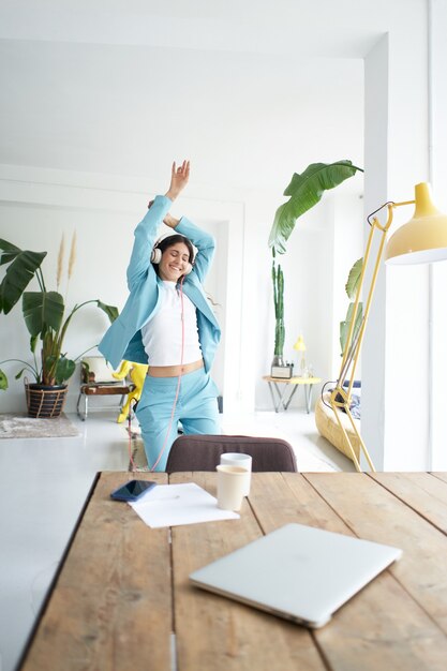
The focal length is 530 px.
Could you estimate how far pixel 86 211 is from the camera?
257 inches

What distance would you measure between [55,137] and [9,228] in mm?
1598

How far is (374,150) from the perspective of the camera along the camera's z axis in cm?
254

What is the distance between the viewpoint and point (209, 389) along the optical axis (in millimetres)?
2502

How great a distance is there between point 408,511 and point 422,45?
7.41 ft

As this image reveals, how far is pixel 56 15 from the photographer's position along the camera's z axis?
8.09ft

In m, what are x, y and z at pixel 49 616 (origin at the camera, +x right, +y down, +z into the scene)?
(-0.22, 0.36, 0.68)

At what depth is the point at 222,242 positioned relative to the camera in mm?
6844

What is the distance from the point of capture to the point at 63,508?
296 cm

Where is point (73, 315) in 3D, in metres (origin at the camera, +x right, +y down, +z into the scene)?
(-1.84, -0.24, 6.52)

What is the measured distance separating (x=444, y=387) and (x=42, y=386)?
14.9 ft

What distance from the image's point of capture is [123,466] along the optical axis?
13.0 ft

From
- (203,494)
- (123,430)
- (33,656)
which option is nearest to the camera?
(33,656)

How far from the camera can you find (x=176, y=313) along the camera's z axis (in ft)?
7.96

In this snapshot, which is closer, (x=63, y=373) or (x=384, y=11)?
(x=384, y=11)

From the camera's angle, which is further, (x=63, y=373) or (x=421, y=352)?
(x=63, y=373)

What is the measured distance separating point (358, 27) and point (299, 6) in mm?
294

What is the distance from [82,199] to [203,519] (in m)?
5.74

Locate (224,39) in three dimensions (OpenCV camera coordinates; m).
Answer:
(0.01, -1.46, 2.61)

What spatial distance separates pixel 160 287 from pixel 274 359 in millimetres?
4483

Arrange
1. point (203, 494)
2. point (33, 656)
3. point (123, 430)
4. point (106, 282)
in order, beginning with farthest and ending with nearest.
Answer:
point (106, 282), point (123, 430), point (203, 494), point (33, 656)

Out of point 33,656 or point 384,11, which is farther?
point 384,11

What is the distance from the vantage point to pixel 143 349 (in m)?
2.61
